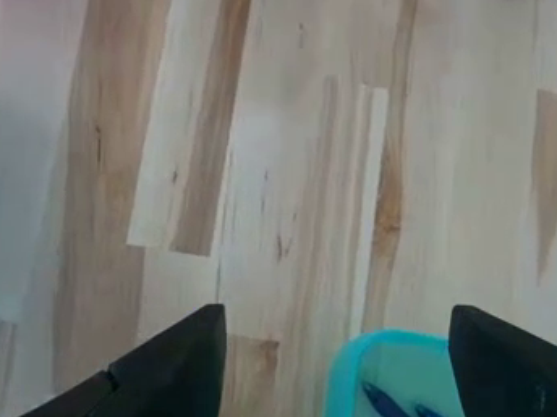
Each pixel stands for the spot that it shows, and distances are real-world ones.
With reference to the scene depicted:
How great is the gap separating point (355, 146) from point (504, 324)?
0.720 ft

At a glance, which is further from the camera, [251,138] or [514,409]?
[251,138]

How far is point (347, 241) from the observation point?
0.29 meters

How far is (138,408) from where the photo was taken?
0.06 metres

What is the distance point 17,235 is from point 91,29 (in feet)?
0.39

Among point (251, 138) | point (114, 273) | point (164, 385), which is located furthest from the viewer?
point (251, 138)

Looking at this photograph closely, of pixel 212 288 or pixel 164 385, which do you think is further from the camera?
pixel 212 288

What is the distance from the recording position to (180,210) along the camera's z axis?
0.29 meters

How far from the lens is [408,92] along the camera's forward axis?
1.030ft

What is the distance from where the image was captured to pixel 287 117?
303 mm

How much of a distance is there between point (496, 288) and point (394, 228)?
0.232 ft

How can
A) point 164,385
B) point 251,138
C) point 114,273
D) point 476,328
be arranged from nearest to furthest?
point 164,385, point 476,328, point 114,273, point 251,138

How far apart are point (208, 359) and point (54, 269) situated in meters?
0.21

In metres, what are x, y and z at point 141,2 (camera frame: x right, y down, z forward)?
(-0.076, -0.115, 0.304)

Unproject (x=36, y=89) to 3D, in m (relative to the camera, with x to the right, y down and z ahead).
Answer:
(-0.129, -0.063, 0.289)

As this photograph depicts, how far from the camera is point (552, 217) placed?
312 mm

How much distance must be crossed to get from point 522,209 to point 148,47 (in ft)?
0.78

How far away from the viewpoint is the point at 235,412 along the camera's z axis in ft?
0.89

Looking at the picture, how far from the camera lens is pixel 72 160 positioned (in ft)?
0.93

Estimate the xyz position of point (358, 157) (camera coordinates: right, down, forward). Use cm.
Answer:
(4.6, -2.9, 30.4)

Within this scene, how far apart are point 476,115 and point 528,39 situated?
0.210ft

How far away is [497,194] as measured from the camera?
1.016ft

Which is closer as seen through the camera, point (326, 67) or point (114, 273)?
point (114, 273)
